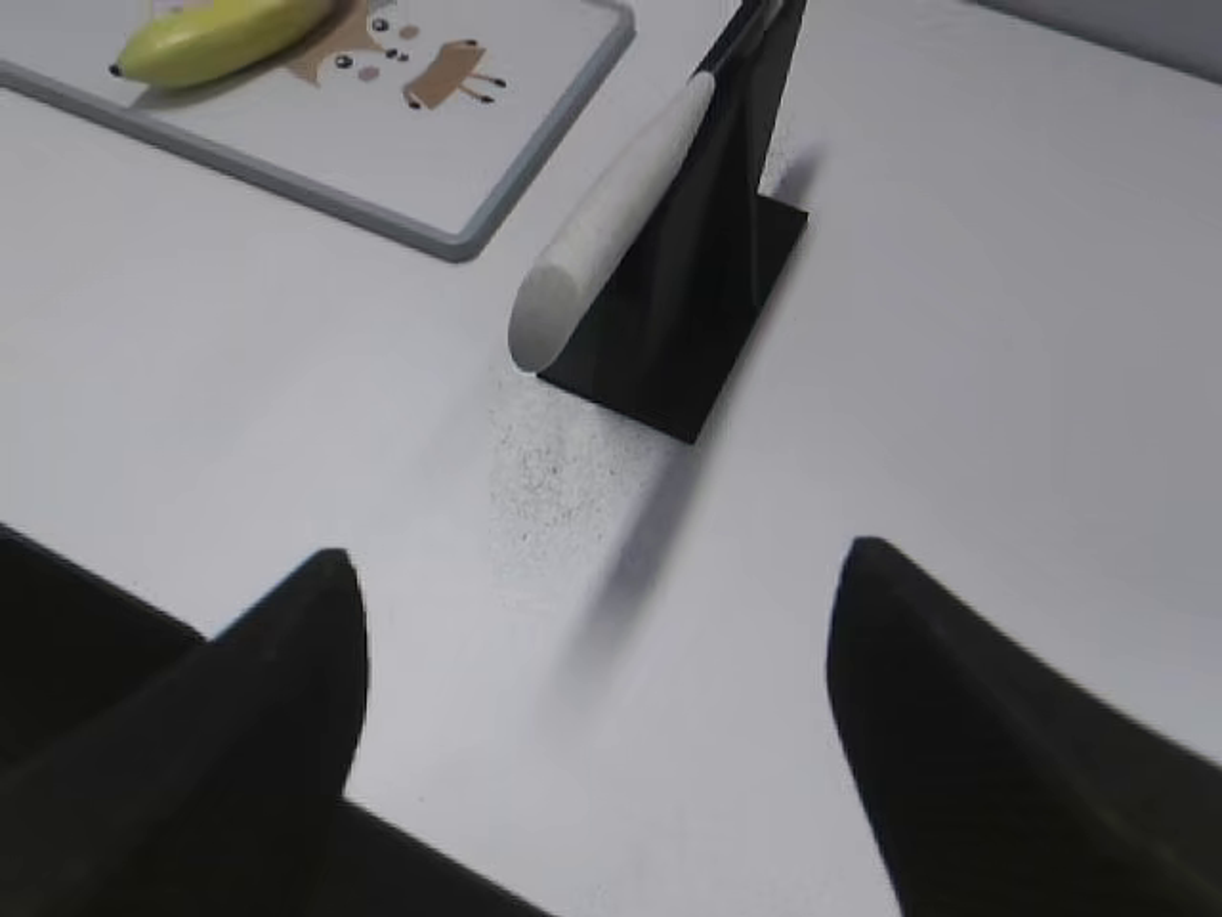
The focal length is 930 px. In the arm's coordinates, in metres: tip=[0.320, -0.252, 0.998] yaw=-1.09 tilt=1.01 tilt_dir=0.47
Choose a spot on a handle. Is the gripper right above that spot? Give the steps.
Handle: at (613, 209)
Where the gripper would land: (590, 878)
Offset right in the image ≈ 0.008 m
Offset up in the image ≈ 0.157 m
Image right, in the arm's axes = (cos(yaw), sin(yaw)) = (cos(-1.09), sin(-1.09)) = (0.462, -0.887)
Image up, in the arm's axes = (-sin(yaw), cos(yaw)) = (0.887, 0.462)
Move = offset right × image right + offset up × image up = 0.008 × (0.462, -0.887) + 0.157 × (0.887, 0.462) = (0.143, 0.065) m
Target = tip + move = (0.320, -0.252) + (0.143, 0.065) = (0.463, -0.187) m
Distance to move = √(0.143² + 0.065²) = 0.157 m
Lined up (within 0.02 m)? 0.157 ≥ 0.02, so no
